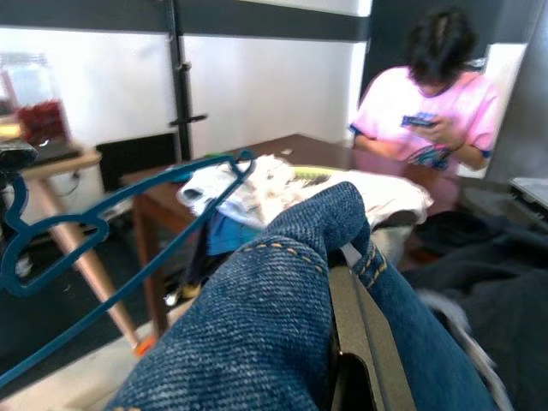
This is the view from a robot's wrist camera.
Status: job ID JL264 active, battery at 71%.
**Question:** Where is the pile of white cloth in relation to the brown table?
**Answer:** Next to the table

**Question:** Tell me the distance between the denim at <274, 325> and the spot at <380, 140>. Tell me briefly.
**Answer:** Looks like 1209 millimeters.

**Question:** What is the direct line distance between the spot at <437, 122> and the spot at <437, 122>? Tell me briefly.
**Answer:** 4 millimeters or so.

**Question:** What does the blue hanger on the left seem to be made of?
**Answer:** It seems to be made of plastic.

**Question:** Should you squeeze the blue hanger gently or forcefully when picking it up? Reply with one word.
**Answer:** Gently

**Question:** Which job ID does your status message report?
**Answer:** The job ID is JL264.

